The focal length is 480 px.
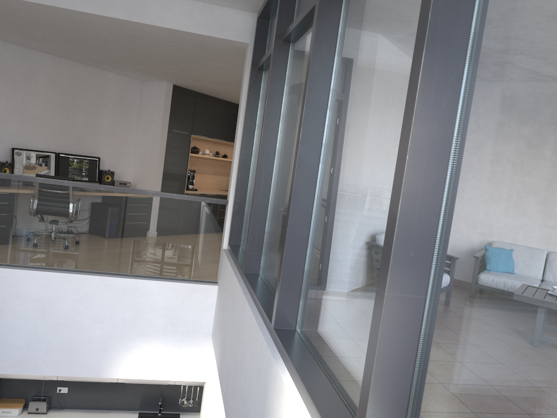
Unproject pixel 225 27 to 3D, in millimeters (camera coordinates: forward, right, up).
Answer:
(4783, -526, 1799)

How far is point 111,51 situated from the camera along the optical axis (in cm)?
624

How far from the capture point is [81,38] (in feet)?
18.8

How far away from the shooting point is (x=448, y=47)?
50.3 inches

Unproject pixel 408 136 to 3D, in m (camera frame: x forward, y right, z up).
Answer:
(1.29, 0.35, 0.19)

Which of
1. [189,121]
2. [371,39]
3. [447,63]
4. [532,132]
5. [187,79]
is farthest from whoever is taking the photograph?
[189,121]

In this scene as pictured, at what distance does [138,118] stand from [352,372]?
771 centimetres

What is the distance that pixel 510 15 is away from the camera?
1.13m

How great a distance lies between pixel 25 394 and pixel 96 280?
3615 mm

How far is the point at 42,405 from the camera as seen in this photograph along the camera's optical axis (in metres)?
7.00

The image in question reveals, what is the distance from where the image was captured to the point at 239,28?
4.81 meters

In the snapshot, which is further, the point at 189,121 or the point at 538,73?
the point at 189,121

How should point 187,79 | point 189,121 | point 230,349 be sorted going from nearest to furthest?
1. point 230,349
2. point 187,79
3. point 189,121

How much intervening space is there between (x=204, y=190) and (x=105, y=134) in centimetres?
246

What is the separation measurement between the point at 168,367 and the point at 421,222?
4.34 metres

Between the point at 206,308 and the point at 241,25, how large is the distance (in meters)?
2.91

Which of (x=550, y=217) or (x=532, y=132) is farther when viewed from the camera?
(x=532, y=132)

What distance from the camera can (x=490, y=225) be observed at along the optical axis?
1.11m

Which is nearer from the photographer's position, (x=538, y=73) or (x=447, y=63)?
(x=538, y=73)

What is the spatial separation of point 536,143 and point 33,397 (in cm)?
792

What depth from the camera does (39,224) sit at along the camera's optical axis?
4.74 metres

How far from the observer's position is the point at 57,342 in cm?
480

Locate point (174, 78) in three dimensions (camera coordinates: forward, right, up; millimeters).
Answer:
(7714, -1666, 2092)
